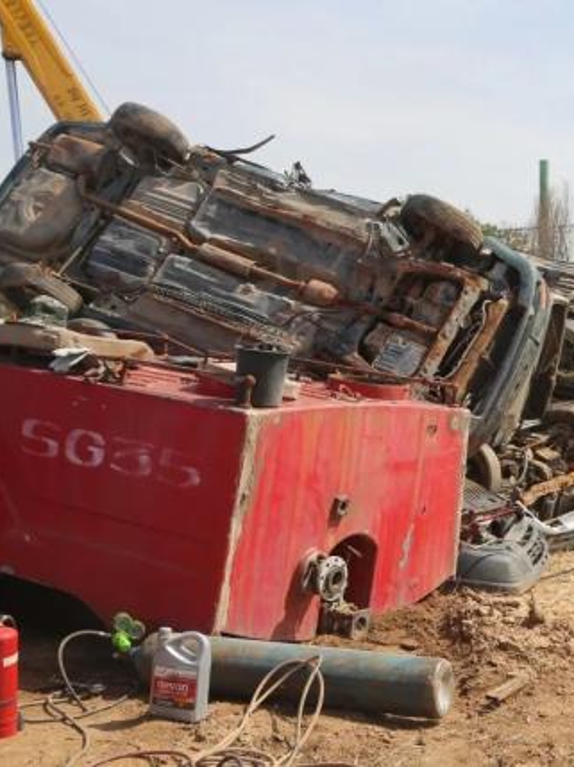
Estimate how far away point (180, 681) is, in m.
3.67
